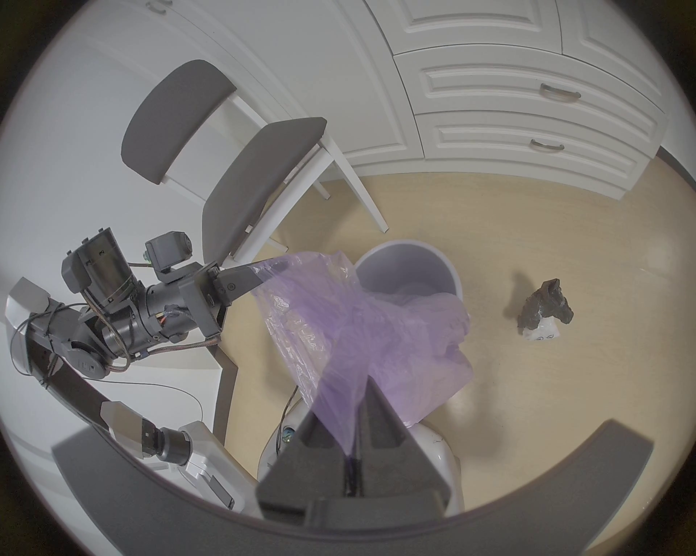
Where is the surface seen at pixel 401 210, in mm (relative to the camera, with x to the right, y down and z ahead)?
(199, -253, 658)

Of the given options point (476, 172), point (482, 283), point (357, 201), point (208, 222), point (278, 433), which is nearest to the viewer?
point (278, 433)

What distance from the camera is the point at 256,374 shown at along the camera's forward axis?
2.550ft

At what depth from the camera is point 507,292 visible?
0.423 metres

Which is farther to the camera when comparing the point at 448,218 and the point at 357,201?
the point at 357,201

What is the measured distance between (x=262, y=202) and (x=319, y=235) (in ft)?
1.660

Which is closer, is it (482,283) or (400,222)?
(482,283)

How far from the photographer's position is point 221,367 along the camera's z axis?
0.775m

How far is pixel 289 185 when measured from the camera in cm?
35.1

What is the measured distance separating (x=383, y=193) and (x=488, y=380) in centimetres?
73.5

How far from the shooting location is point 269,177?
0.304m

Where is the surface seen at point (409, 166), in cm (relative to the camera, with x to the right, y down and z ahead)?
(23.9, -43.9, 64.6)

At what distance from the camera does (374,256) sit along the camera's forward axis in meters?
0.393

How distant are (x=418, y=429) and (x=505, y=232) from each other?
575mm

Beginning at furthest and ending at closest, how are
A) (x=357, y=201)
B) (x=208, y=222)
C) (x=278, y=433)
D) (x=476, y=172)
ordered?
(x=357, y=201), (x=476, y=172), (x=208, y=222), (x=278, y=433)

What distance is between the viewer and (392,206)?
0.680 m

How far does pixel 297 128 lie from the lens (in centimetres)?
32.1

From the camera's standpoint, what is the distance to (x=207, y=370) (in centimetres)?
70.4

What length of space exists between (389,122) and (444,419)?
887mm

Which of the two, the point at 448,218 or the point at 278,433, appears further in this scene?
the point at 448,218

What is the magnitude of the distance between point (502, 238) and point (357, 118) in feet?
1.923

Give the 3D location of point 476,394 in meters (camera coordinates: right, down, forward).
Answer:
(0.342, 0.308, 0.390)

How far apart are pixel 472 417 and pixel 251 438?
0.976 meters
